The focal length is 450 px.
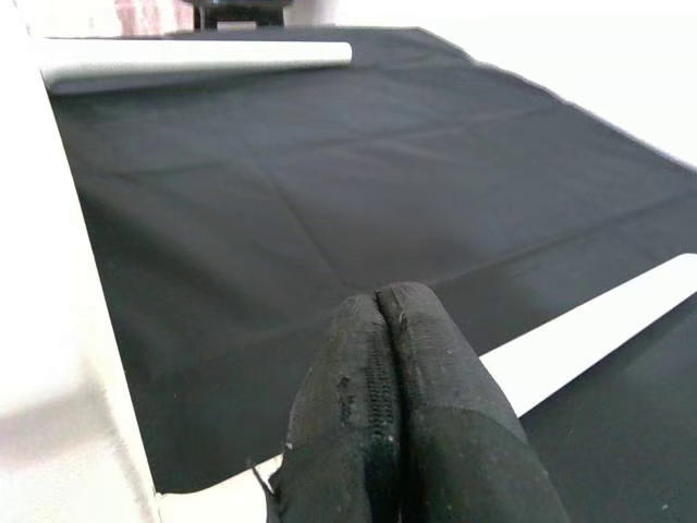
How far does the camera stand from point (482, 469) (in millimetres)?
56

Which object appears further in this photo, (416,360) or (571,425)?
(571,425)

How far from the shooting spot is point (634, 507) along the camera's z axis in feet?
0.675

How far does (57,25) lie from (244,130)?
851mm

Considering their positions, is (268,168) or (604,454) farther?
(268,168)

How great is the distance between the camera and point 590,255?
0.351 metres

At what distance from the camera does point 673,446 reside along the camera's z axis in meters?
0.231

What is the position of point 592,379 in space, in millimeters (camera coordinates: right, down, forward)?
(139, 68, 252)

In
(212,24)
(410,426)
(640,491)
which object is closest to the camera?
(410,426)

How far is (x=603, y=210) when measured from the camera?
1.343ft

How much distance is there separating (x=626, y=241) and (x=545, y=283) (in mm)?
117

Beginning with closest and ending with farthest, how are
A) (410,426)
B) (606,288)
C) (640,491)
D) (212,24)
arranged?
1. (410,426)
2. (640,491)
3. (606,288)
4. (212,24)

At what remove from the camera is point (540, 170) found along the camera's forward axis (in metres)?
0.458

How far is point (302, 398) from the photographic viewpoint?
70 millimetres

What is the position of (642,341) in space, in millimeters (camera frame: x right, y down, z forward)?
(185, 51, 277)

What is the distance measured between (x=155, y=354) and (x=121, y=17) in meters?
1.081

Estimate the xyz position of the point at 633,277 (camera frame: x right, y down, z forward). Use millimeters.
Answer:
(215, 13, 332)

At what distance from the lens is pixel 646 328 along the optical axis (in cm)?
28.5

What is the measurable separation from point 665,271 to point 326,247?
0.859 feet

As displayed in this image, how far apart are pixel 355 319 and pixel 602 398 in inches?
8.97

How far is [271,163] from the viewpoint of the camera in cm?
39.0

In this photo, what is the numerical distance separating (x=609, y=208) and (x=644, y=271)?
9.6cm
